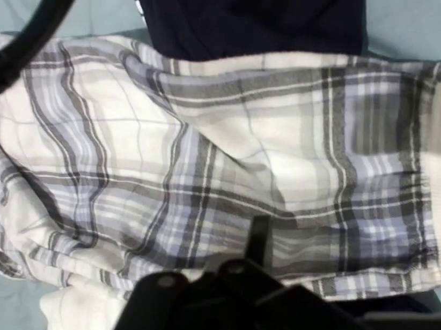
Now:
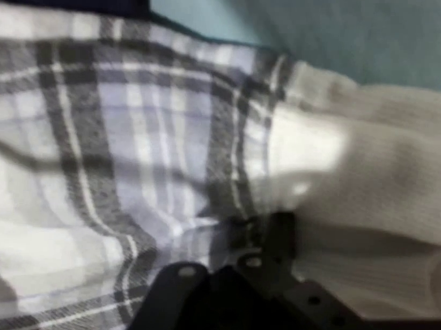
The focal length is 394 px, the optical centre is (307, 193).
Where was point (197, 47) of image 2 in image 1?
[392, 64]
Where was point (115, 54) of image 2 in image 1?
[354, 71]
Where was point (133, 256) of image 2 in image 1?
[343, 186]
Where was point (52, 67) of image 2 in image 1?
[328, 79]
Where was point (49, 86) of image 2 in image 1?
[325, 88]
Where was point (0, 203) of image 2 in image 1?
[291, 146]
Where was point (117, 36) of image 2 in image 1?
[354, 63]
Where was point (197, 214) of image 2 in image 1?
[383, 157]
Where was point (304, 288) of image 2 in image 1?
on the gripper
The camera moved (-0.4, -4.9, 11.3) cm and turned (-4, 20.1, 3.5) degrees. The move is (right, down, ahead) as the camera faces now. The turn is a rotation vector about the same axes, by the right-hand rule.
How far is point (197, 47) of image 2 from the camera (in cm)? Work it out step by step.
Same point in image 1: (392, 64)
Lens distortion: small
Without the rotation = (392, 64) rotated by (4, -20.1, -3.5) degrees = (244, 33)
Parallax in x = 244 - 197 = 47 px
Pixels from centre = 244 - 307 = -63 px
Depth = (focal length × move right - pixels from centre × move ahead) / parallax = (394 × (-0.4) - (-63) × 11.3) / 47 = (-157.6 - (-711.9)) / 47 = 554.3 / 47 = 11.8 cm
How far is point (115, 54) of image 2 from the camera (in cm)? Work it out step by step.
Same point in image 1: (354, 71)
Lens distortion: small
Without the rotation = (354, 71) rotated by (4, -20.1, -3.5) degrees = (204, 38)
Parallax in x = 204 - 115 = 89 px
Pixels from centre = 204 - 307 = -103 px
Depth = (focal length × move right - pixels from centre × move ahead) / parallax = (394 × (-0.4) - (-103) × 11.3) / 89 = (-157.6 - (-1163.9)) / 89 = 1006.3 / 89 = 11.3 cm
